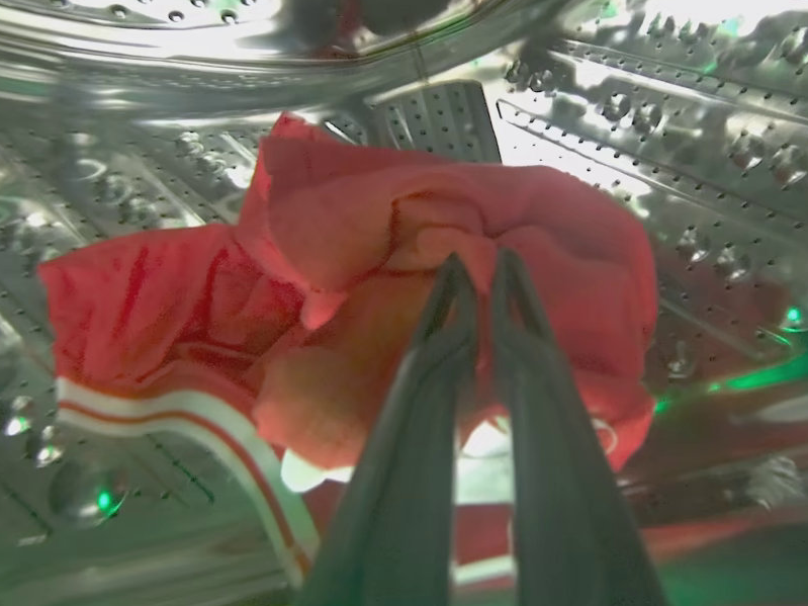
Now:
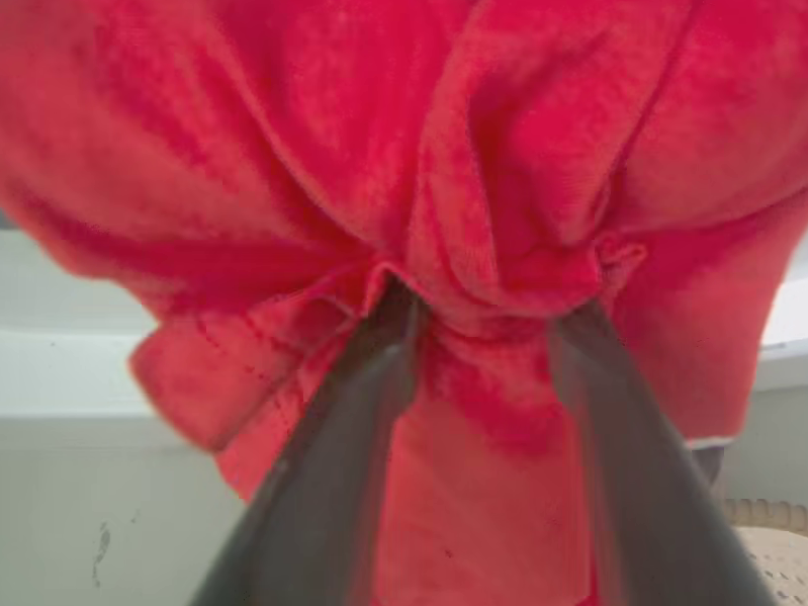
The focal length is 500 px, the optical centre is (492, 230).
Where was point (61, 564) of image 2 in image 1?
out of view
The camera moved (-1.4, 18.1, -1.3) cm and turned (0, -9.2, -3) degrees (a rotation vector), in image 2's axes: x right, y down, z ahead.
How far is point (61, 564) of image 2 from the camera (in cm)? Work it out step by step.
Same point in image 1: out of view, so can't triangulate
Depth by eye ≈ 33.7 cm
